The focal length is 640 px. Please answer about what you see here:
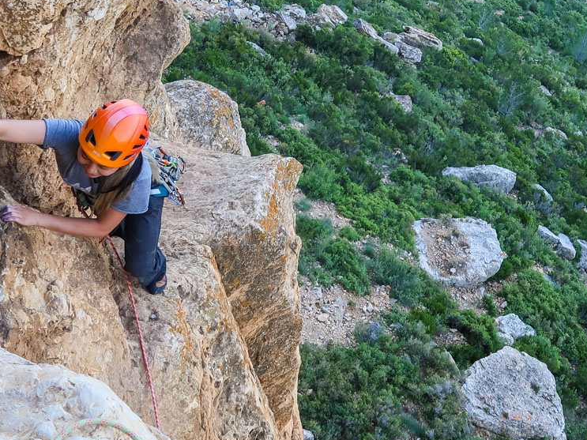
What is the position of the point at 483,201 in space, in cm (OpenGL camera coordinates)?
(454, 43, -1483)

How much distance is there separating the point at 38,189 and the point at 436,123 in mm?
13901

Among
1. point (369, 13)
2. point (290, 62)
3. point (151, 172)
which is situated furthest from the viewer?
point (369, 13)

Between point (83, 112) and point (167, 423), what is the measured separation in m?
2.66

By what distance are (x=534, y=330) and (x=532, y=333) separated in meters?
0.19

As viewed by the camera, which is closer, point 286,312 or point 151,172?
point 151,172

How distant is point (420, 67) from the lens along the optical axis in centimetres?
1942

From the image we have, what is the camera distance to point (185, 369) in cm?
466

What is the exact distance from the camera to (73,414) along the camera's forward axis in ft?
9.13

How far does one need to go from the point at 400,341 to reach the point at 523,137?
1040 centimetres

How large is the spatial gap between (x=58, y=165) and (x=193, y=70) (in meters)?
9.88

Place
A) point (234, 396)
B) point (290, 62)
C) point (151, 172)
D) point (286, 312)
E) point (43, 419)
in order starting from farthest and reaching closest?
point (290, 62)
point (286, 312)
point (234, 396)
point (151, 172)
point (43, 419)

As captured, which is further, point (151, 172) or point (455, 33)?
point (455, 33)

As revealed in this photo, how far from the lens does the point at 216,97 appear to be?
8.56 m

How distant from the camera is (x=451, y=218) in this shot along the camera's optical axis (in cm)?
1387

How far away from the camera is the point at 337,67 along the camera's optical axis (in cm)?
1662

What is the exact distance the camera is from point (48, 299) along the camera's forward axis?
4.13m

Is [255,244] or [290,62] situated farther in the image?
[290,62]

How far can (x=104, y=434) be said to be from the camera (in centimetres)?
278

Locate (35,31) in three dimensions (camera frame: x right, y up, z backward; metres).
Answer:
(-1.75, 1.31, -4.61)

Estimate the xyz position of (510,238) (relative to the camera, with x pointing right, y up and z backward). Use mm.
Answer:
(4898, -434, -14033)

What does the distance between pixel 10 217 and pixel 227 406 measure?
2.23 meters

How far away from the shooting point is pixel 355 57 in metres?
17.5
